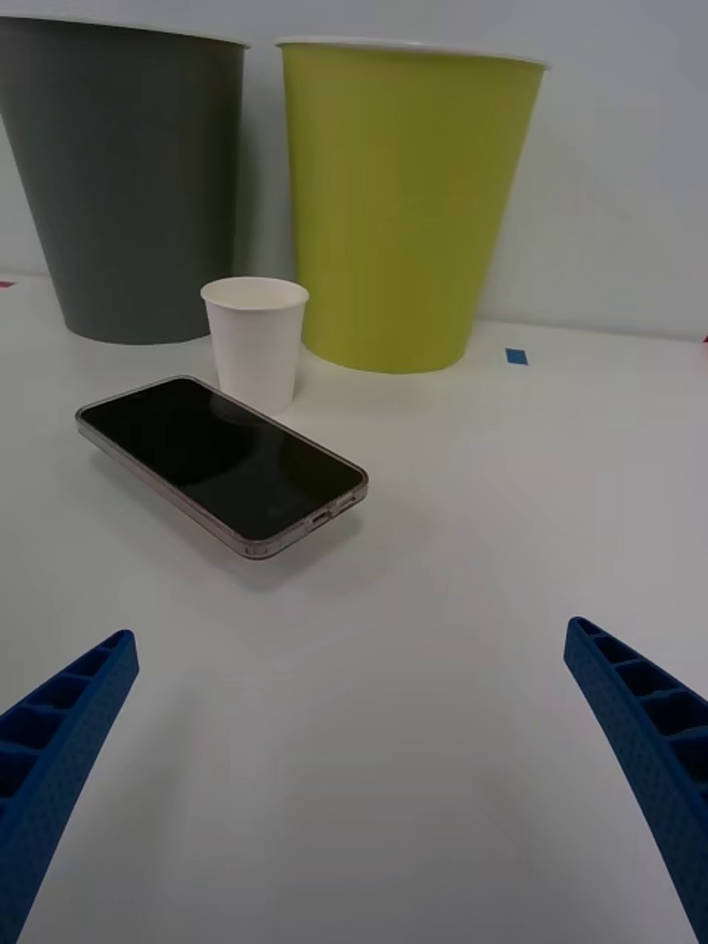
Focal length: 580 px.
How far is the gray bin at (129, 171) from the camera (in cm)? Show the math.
True span ≈ 22.9 cm
Edges: (105, 340), (122, 26)
Span in pixels = √((122 - 105)² + (340 - 26)²) = 314 px
Distance from the camera = focal length · true span / span in pixels = 580 · 22.9 / 314 = 42.3 cm
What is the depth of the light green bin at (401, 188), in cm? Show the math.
True span ≈ 22.8 cm
Edges: (369, 370), (414, 44)
Span in pixels = √((414 - 369)² + (370 - 44)²) = 329 px
Distance from the camera = focal length · true span / span in pixels = 580 · 22.8 / 329 = 40.2 cm
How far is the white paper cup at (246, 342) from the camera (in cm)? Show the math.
True span ≈ 5.8 cm
Edges: (213, 337), (298, 350)
Span in pixels = √((298 - 213)² + (350 - 337)²) = 86 px
Distance from the camera = focal length · true span / span in pixels = 580 · 5.8 / 86 = 39.1 cm
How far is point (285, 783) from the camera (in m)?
0.197
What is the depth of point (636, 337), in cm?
62.9
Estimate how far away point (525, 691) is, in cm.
23.6
